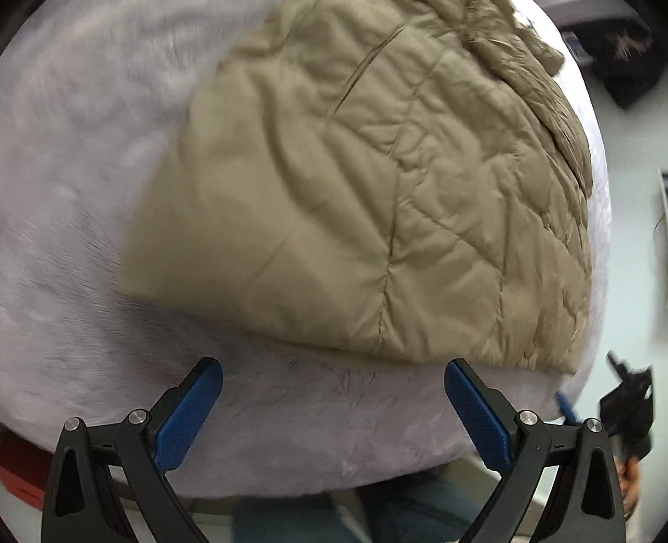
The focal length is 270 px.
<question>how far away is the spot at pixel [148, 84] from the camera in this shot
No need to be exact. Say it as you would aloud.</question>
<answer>four inches</answer>
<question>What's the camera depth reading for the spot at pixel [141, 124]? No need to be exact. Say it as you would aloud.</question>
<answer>four inches</answer>
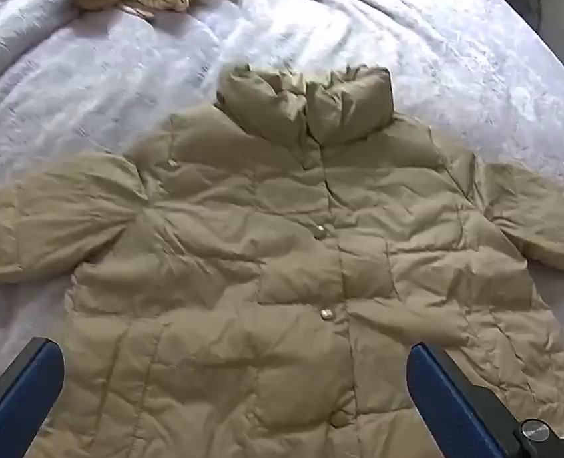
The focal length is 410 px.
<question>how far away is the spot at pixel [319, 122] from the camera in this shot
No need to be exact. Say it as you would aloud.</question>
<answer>twenty-one inches</answer>
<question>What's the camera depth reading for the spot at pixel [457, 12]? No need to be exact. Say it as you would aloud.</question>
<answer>thirty-four inches</answer>
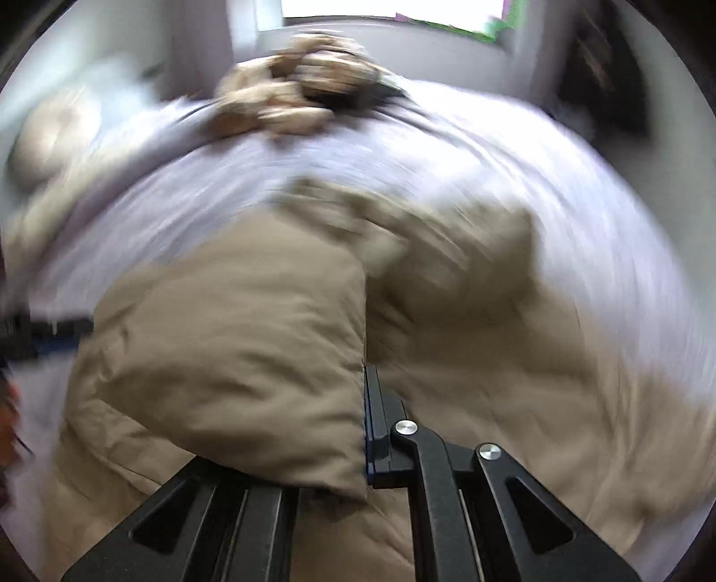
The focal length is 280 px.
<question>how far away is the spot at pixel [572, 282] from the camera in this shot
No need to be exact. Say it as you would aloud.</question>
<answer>eleven inches</answer>
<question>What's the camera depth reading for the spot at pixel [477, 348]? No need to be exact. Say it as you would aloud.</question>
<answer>eight inches</answer>
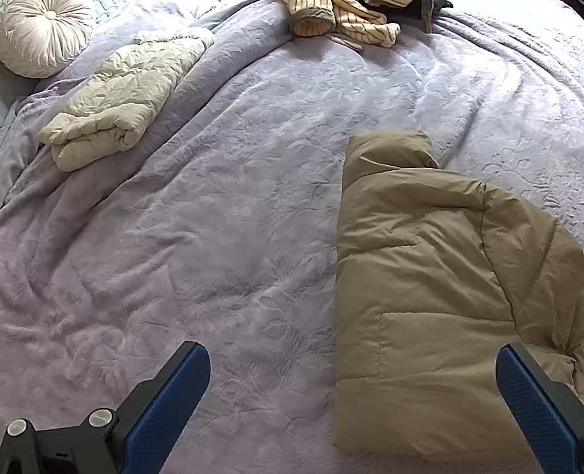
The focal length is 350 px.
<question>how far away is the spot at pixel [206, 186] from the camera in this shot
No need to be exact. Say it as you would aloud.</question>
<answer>twenty-three inches</answer>
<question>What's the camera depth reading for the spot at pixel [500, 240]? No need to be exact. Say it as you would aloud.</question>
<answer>twelve inches</answer>
